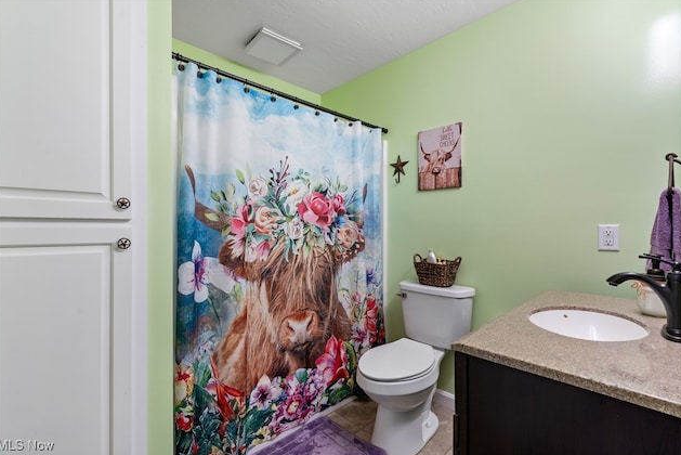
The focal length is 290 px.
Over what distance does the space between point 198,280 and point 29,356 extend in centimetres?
54

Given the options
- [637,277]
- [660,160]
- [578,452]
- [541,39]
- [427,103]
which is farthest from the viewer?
[427,103]

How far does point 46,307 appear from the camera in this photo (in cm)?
74

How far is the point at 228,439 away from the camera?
1.30m

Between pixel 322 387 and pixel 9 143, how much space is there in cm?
167

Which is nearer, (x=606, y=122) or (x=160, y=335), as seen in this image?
(x=160, y=335)

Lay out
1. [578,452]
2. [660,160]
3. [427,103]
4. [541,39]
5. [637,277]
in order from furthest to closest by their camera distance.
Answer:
[427,103]
[541,39]
[660,160]
[637,277]
[578,452]

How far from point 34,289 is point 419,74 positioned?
6.92 feet

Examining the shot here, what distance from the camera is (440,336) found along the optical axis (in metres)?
1.65

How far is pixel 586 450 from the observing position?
2.00 ft

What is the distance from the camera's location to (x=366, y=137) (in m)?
1.97

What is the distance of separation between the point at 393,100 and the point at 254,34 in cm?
99

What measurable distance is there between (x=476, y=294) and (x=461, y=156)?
813 mm

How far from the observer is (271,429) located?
4.86 ft

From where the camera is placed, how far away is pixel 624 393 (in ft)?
1.79

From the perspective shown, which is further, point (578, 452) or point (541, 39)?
point (541, 39)

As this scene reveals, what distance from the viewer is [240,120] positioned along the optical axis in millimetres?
1357

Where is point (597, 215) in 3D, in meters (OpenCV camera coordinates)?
(1.17, -0.06, 1.32)

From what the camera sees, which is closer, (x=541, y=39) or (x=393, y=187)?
(x=541, y=39)

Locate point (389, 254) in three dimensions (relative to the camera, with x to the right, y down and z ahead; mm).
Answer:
(355, 193, 2116)

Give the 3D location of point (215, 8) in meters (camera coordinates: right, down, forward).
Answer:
(-0.67, -1.18, 1.56)

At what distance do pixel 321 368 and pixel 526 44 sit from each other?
2087mm

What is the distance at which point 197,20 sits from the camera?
1650 millimetres
